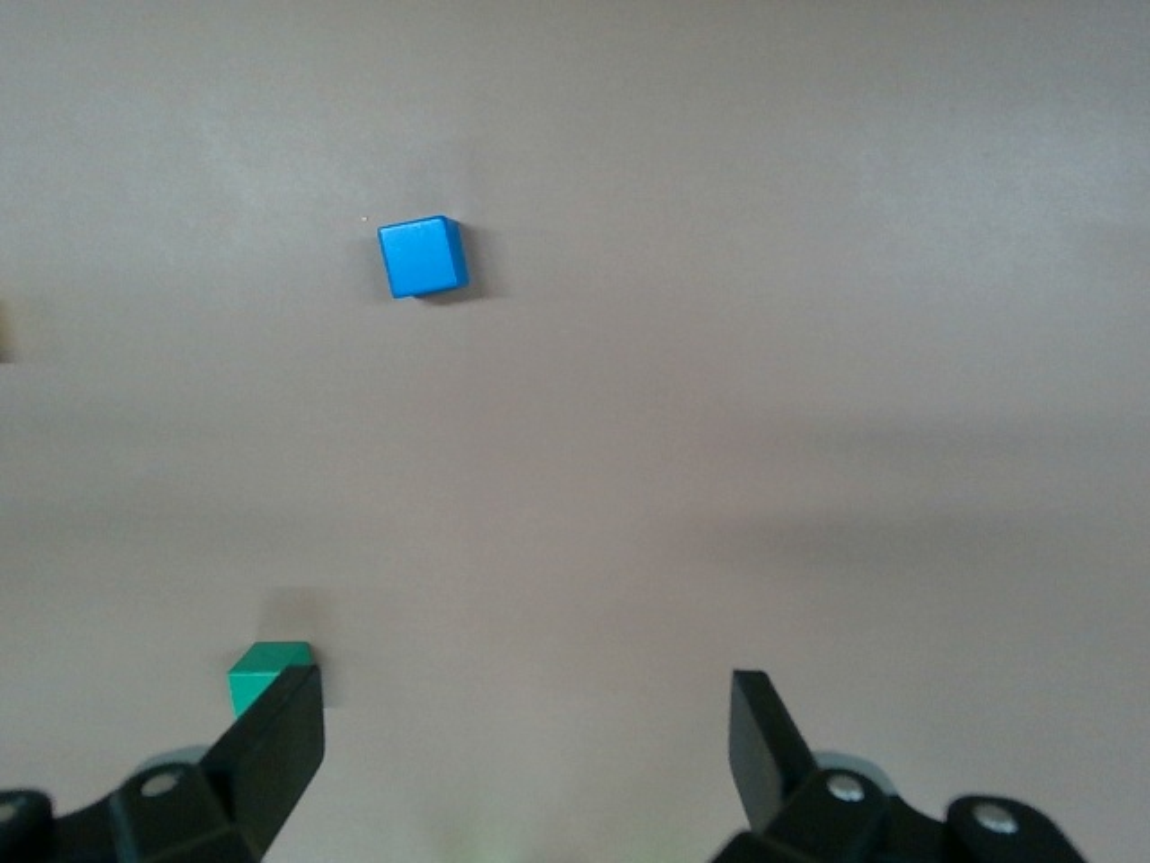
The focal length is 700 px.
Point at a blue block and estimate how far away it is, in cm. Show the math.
Position in the image: (424, 261)
Edges: (416, 220), (431, 292)
Size in pixels = sqrt((431 - 416)**2 + (292 - 220)**2) = 74 px
Real size ~ 5.0 cm
Depth = focal length * real size / size in pixels = 700 * 5.0 / 74 = 47.3 cm
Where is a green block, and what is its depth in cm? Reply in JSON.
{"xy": [265, 657], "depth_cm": 59.5}
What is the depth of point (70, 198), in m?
0.529
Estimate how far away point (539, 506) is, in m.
0.579
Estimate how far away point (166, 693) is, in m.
0.629
